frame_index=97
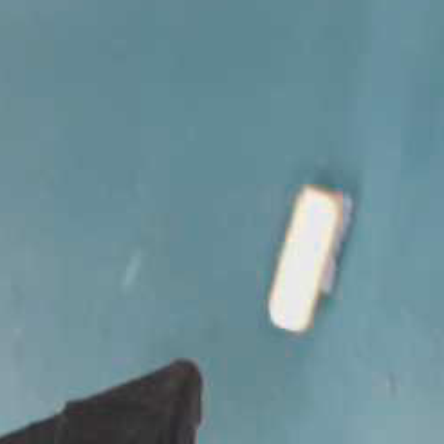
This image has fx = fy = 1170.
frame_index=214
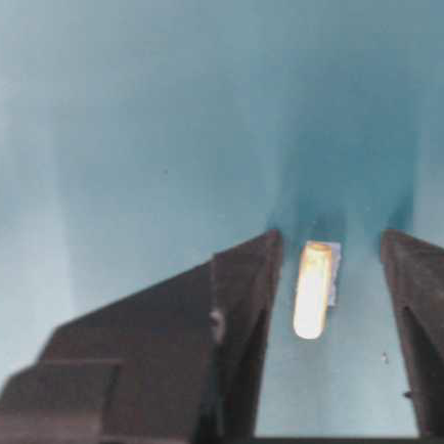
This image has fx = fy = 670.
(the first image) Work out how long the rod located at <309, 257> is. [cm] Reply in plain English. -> Maybe 2.7 centimetres.
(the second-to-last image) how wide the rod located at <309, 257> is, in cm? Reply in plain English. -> Around 1.2 centimetres, I'd say.
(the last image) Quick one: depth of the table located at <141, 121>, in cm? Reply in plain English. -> Roughly 15.9 centimetres.
